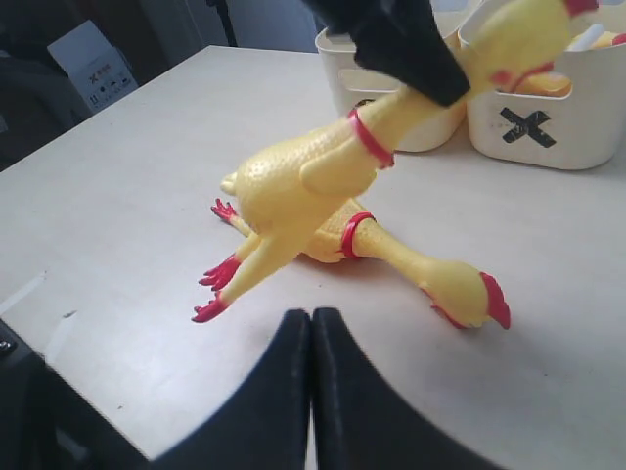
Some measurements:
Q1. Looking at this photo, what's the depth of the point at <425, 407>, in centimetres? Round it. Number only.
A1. 37

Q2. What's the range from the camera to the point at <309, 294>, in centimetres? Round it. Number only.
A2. 48

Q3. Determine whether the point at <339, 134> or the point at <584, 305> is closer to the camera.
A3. point at <339, 134>

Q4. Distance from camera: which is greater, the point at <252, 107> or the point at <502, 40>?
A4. point at <252, 107>

